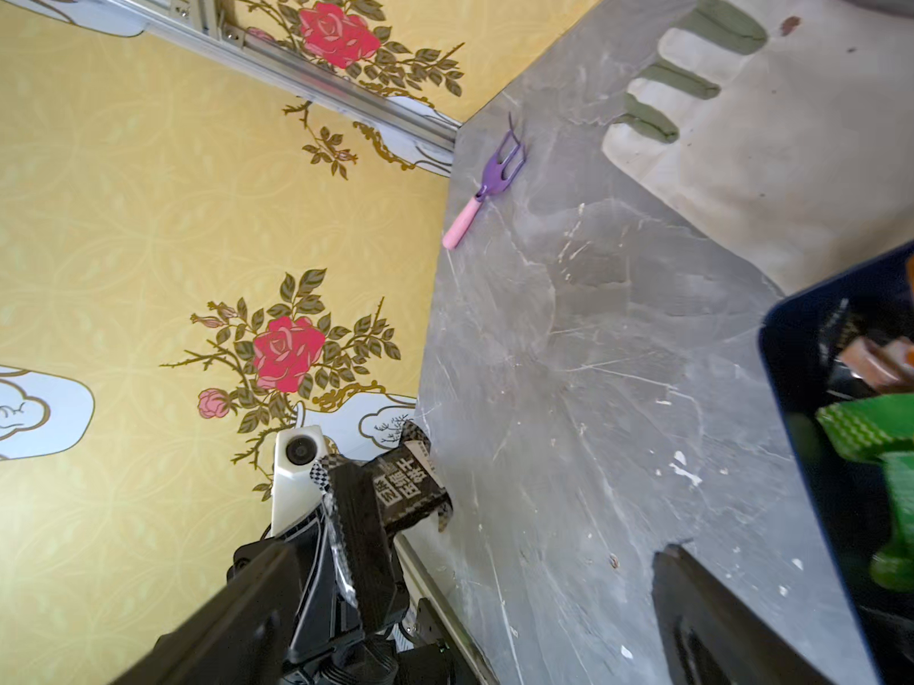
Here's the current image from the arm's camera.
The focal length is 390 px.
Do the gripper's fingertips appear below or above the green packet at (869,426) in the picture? In the picture, the gripper's fingertips are below the green packet at (869,426).
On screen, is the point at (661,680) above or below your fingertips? In the image, the point at (661,680) is below the fingertips.
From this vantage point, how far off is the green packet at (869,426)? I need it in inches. About 7.0 inches from the camera.
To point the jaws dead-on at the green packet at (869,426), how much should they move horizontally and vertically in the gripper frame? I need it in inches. Go 7.3 inches to the right and 0.9 inches down.
